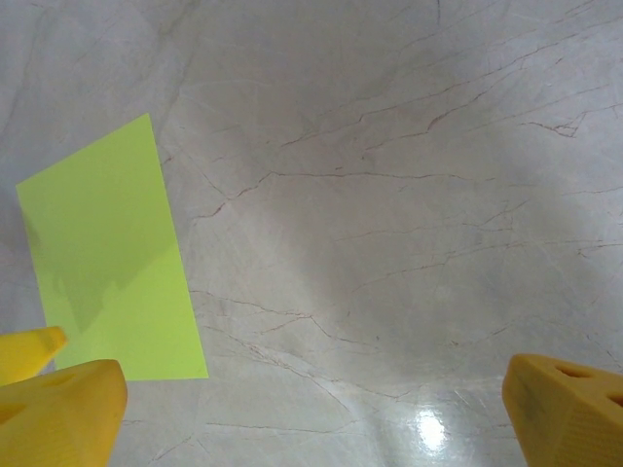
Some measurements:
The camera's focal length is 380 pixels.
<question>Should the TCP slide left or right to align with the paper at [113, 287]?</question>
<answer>left</answer>
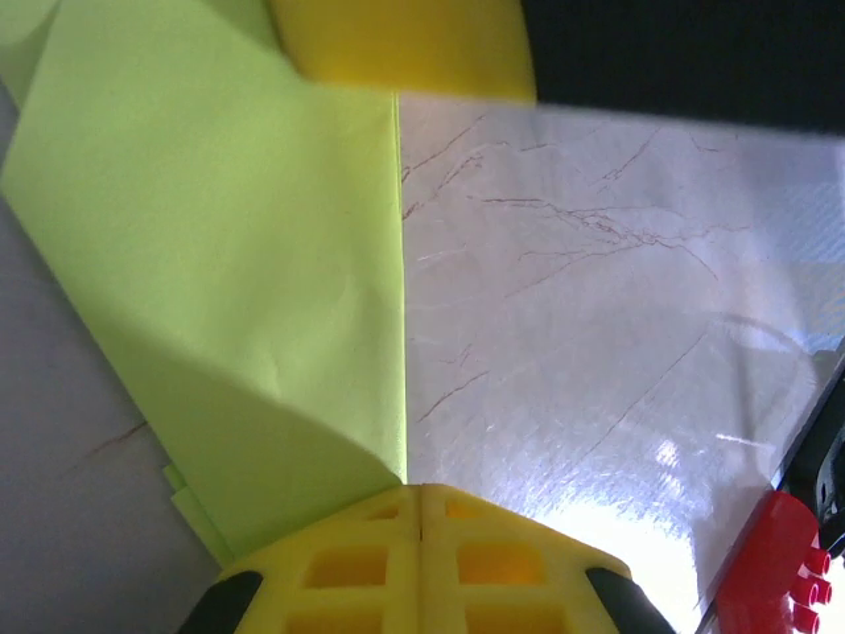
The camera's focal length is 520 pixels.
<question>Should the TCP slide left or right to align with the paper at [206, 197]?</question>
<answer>left</answer>
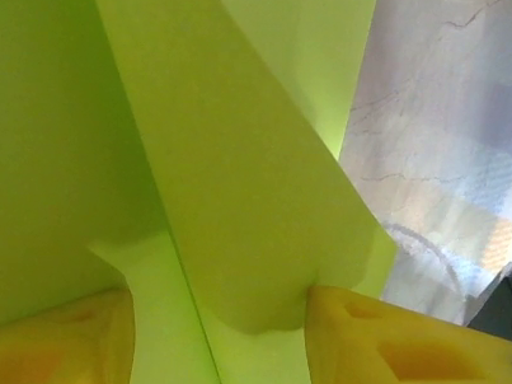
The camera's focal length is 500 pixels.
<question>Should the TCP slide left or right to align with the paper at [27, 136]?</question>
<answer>left</answer>
